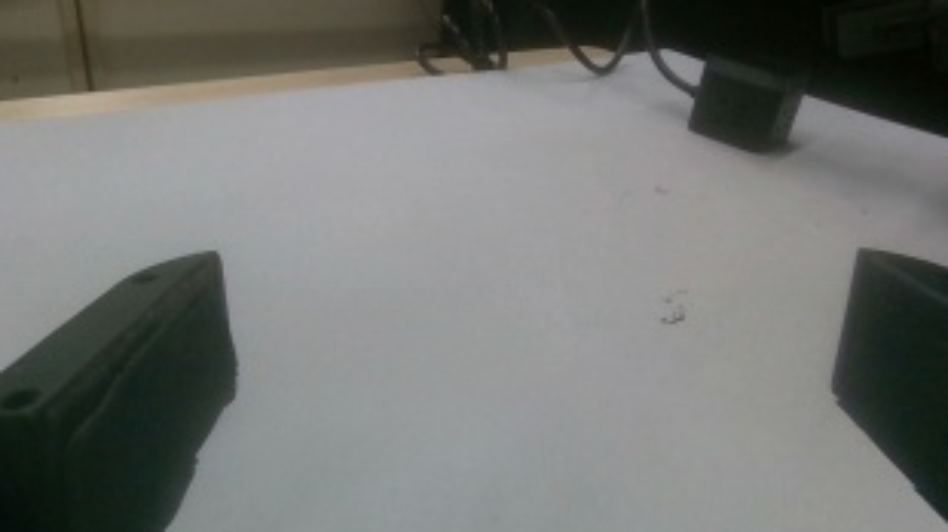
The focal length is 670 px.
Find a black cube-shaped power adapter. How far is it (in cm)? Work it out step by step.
Location: (750, 96)
Opposite edges: (701, 91), (792, 116)
Span in pixels = sqrt((792 - 701)^2 + (116 - 91)^2) = 94 px
True span ≈ 6.4 cm
Depth = focal length * true span / span in pixels = 670 * 6.4 / 94 = 45.6 cm
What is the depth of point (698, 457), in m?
0.208
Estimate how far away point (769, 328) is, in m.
0.276
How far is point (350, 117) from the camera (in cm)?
42.8
